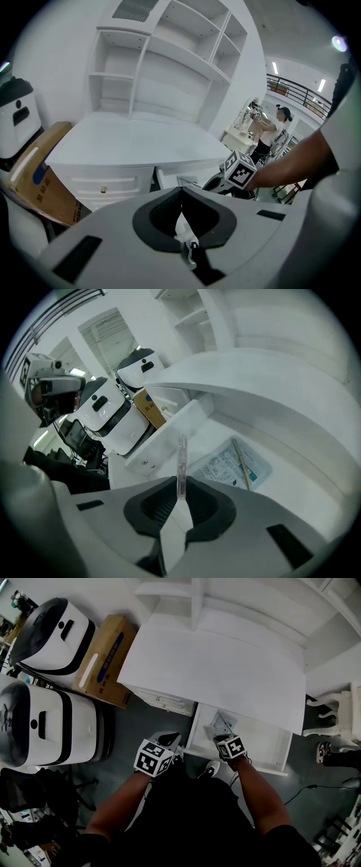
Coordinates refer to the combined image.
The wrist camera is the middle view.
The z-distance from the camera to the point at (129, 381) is 82 centimetres.
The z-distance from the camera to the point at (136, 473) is 18 centimetres.
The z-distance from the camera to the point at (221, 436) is 21 centimetres.
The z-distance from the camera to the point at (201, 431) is 24 centimetres.
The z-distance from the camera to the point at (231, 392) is 11 centimetres.
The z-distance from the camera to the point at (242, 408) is 17 centimetres.
